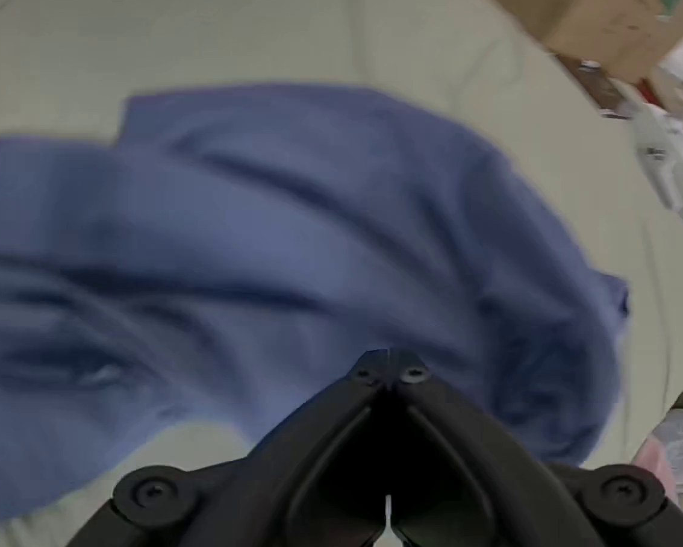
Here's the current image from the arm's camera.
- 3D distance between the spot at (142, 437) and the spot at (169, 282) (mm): 86
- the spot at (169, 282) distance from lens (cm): 17.9
